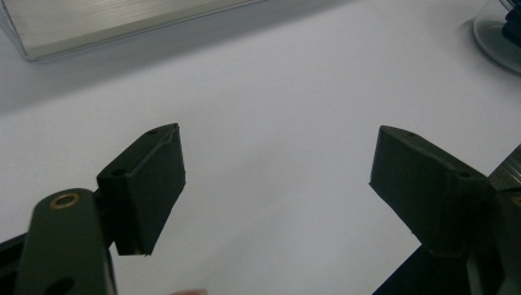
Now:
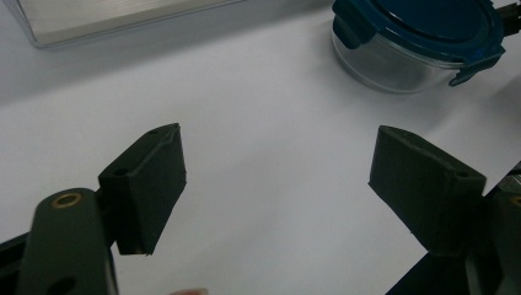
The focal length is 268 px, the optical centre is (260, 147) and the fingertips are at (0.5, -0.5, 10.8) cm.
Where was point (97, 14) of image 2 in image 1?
[88, 26]
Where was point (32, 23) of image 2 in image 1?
[23, 38]
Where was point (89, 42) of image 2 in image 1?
[79, 54]
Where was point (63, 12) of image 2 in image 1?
[53, 26]
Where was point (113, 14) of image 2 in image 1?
[104, 25]
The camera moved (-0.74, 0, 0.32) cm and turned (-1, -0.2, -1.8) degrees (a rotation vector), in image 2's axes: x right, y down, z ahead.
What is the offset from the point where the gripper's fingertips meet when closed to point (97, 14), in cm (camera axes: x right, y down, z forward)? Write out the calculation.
Same point in image 1: (88, 26)
Lens distortion: small
Without the rotation = (88, 26) rotated by (1, 0.2, 1.8) degrees = (92, 15)
Parallax in x = 92 - 97 = -5 px, too small to triangulate
Estimated depth ≈ 23.2 cm
Right of the camera ≈ -14.3 cm
Down from the camera ≈ -11.7 cm
Offset = (right, down, depth) - fingertips = (-14.3, -11.7, 23.2) - (0.5, -0.5, 10.8) = (-14.8, -11.2, 12.4) cm
Would the fingertips close on that exact spot? no
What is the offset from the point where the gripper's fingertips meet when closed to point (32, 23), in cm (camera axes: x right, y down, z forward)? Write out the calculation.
Same point in image 1: (23, 38)
Lens distortion: small
Without the rotation = (23, 38) rotated by (1, 0.2, 1.8) degrees = (27, 25)
Parallax in x = 27 - 32 = -5 px, too small to triangulate
Estimated depth ≈ 21.4 cm
Right of the camera ≈ -18.4 cm
Down from the camera ≈ -10.0 cm
Offset = (right, down, depth) - fingertips = (-18.4, -10.0, 21.4) - (0.5, -0.5, 10.8) = (-18.9, -9.5, 10.6) cm
Would the fingertips close on that exact spot? no
